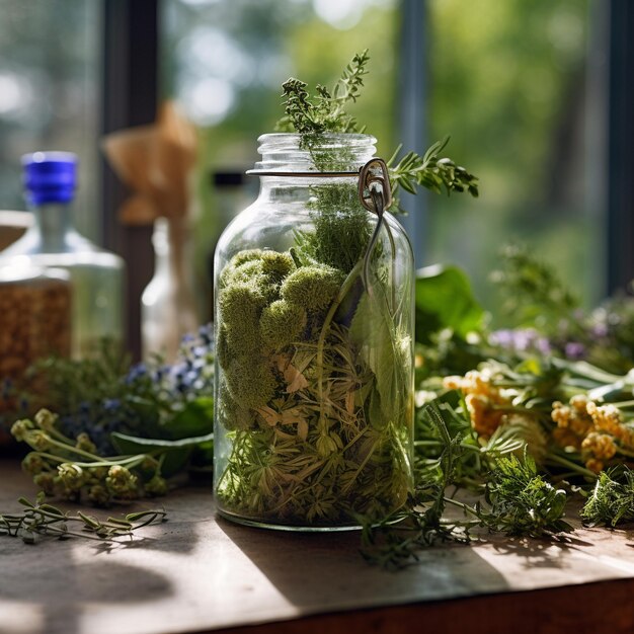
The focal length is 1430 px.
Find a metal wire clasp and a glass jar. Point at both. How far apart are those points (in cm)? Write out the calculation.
Metal wire clasp: pixel (375, 205), depth ≈ 63.2 cm
Glass jar: pixel (314, 346), depth ≈ 61.7 cm
Gap across the image ≈ 6.8 cm
Depth gap = 63.2 - 61.7 = 1.5 cm
Distance = √(gap across the image² + depth gap²) = √(6.8² + 1.5²) = 7.0 cm
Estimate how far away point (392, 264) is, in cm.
64.8
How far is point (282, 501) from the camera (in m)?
0.628
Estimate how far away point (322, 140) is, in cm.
64.3
